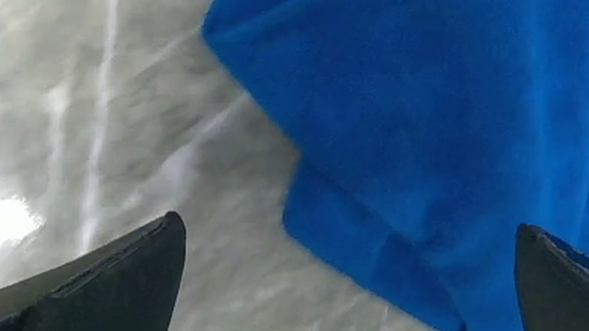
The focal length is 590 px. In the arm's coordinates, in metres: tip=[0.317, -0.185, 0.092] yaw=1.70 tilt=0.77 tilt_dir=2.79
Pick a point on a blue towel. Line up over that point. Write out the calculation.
Blue towel: at (465, 2)
Where the gripper would land: (267, 167)
Offset right in the picture ≈ 0.065 m
Offset up in the picture ≈ 0.061 m
Picture right, in the arm's axes = (cos(yaw), sin(yaw)) = (cos(1.70), sin(1.70)) = (-0.129, 0.992)
Picture up, in the arm's axes = (-sin(yaw), cos(yaw)) = (-0.992, -0.129)
Move = offset right · picture right + offset up · picture up = 0.065 · (-0.129, 0.992) + 0.061 · (-0.992, -0.129) = (-0.069, 0.057) m
Target = tip + move = (0.317, -0.185) + (-0.069, 0.057) = (0.248, -0.128) m
Distance to move = √((-0.069)² + 0.057²) = 0.089 m
Already lined up (within 0.02 m)? 0.089 ≥ 0.02, so no
